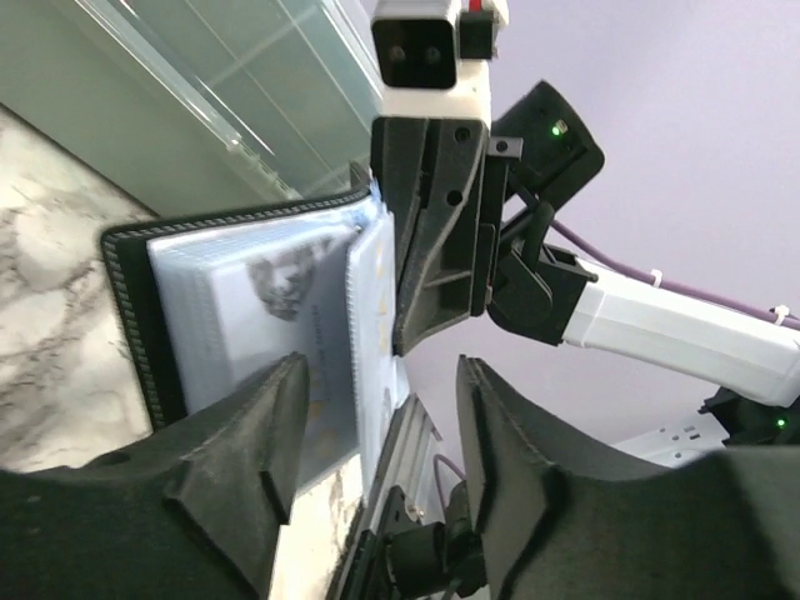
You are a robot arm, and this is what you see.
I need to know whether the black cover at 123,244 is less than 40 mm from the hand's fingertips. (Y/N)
N
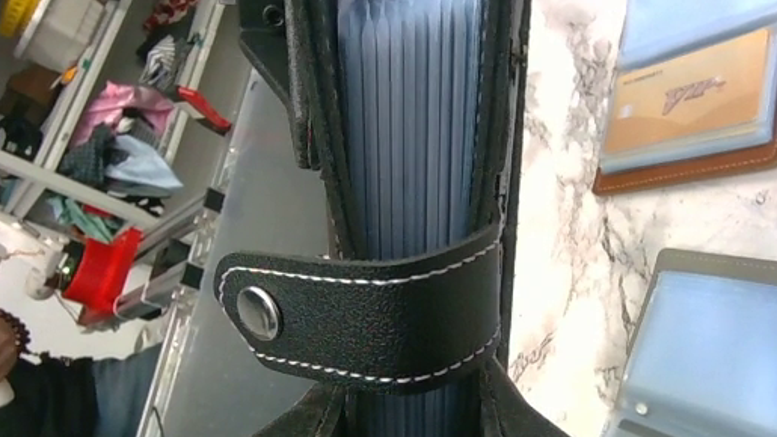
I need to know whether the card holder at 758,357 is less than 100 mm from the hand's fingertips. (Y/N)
N
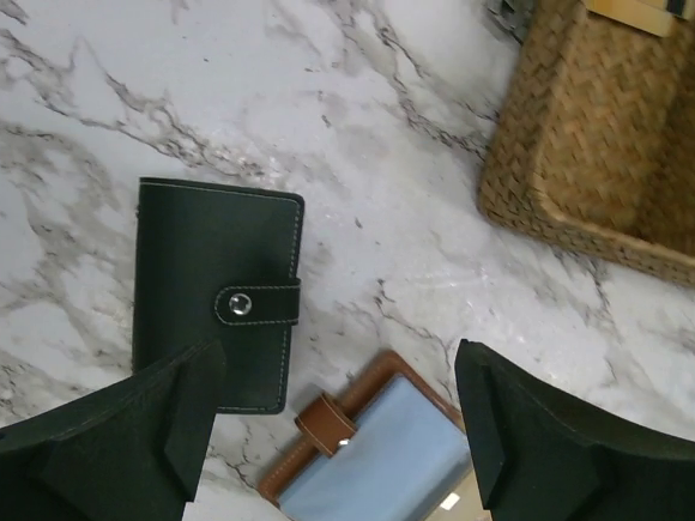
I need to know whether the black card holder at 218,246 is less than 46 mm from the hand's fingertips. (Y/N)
N
